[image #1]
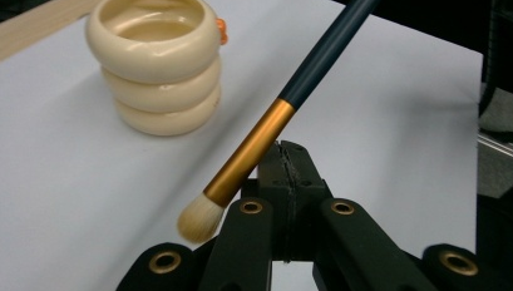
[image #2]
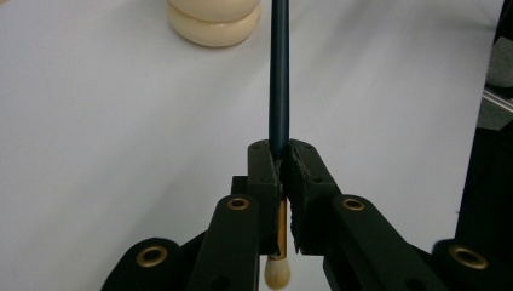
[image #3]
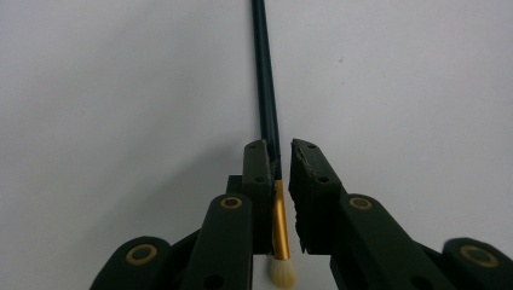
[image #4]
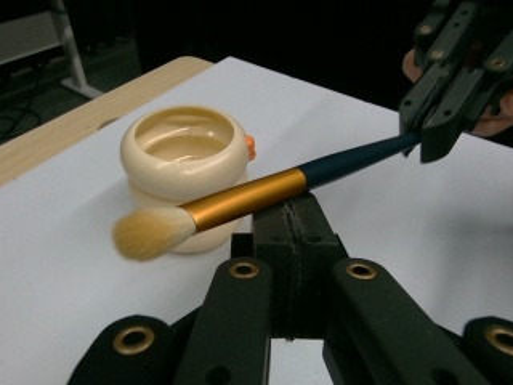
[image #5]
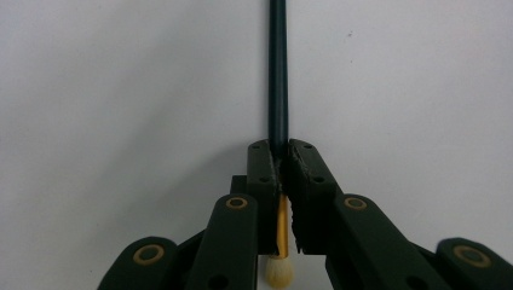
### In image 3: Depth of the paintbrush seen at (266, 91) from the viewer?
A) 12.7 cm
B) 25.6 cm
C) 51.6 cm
A

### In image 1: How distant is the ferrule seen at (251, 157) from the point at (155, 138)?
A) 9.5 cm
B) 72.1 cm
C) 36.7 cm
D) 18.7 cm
D

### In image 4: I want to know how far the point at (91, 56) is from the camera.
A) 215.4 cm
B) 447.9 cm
A

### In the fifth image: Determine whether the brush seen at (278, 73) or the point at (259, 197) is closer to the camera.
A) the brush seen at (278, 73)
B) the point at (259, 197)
B

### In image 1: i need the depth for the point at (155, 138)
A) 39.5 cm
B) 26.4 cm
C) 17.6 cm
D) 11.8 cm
B

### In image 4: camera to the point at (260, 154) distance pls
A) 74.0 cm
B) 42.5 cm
B

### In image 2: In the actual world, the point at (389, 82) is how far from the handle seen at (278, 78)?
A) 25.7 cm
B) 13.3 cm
A

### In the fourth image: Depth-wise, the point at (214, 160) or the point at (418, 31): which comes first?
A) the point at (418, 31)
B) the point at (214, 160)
A

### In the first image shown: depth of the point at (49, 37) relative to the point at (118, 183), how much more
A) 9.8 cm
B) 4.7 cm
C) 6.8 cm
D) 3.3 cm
A

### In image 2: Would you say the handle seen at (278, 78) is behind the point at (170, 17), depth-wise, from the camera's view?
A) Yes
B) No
B

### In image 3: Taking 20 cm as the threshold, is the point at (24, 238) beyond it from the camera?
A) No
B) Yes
A

